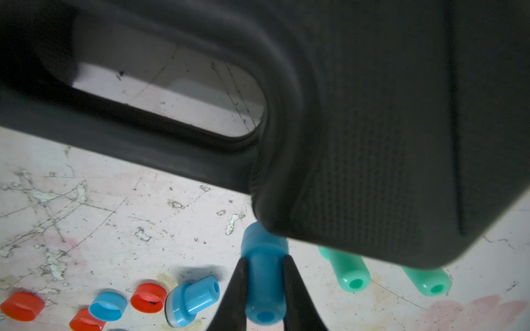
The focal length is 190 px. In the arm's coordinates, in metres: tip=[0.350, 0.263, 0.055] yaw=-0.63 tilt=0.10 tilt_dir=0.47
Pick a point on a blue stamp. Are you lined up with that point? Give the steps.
Blue stamp: pixel (264, 289)
Spot straight below the gripper: (263, 267)
Gap right in the picture ≈ -0.001 m
Gap up in the picture ≈ 0.008 m (measured in the arm's xy plane; from this camera angle, the point appears below the landing spot)
Picture right, in the arm's axes = (cos(yaw), sin(yaw)) = (cos(-0.63), sin(-0.63)) = (0.808, -0.589)
Picture up, in the arm's axes = (-sin(yaw), cos(yaw)) = (0.589, 0.808)
Move = gap right · picture right + gap up · picture up = -0.001 · (0.808, -0.589) + 0.008 · (0.589, 0.808) = (0.004, 0.007) m
Target = tip + move = (0.350, 0.263) + (0.004, 0.007) = (0.354, 0.270) m
Length of the move = √(0.004² + 0.007²) = 0.008 m
Lined up (within 0.02 m)? 0.008 < 0.02, so yes
